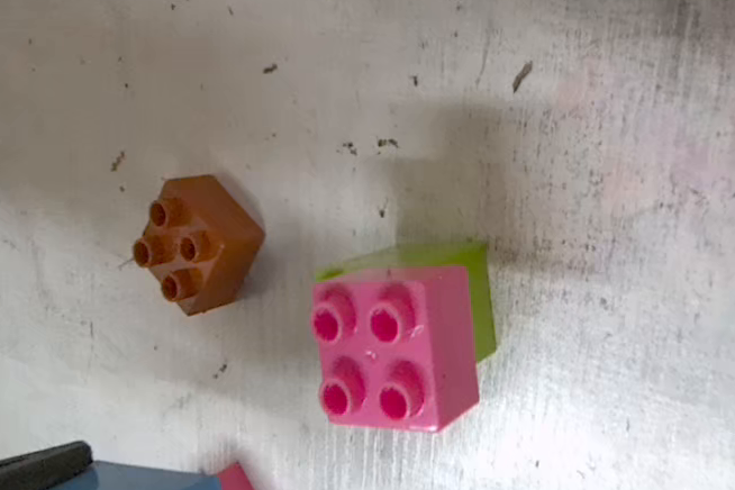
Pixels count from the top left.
1. In the image, does the pink lego brick located at (388,320) appear up or down from the orange brick located at (201,236)?
Down
2. The orange brick located at (201,236) doesn't move, so does the pink lego brick located at (388,320) have to travel farther from the camera or closer to the camera to get to it?
Farther
3. relative to the orange brick located at (201,236), is the pink lego brick located at (388,320) left or right in the picture?
Right
4. Is the pink lego brick located at (388,320) too wide to fit in the gripper, which opens to 2.2 in? True or false?
False
5. is the orange brick located at (201,236) more than 0.6 in across
True or false?
True
